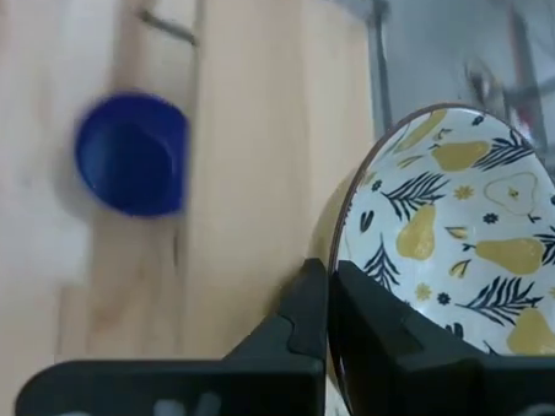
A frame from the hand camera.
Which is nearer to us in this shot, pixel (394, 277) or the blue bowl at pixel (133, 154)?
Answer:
The nearer one is pixel (394, 277).
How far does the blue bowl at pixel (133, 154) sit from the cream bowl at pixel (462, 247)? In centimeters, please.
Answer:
Around 32.5 centimeters.
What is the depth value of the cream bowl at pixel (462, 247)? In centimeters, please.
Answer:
Around 16.4 centimeters.
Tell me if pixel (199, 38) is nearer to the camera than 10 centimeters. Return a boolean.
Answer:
false
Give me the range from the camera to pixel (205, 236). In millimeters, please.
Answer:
Maybe 260 millimeters.
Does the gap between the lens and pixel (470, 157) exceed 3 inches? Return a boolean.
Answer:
true
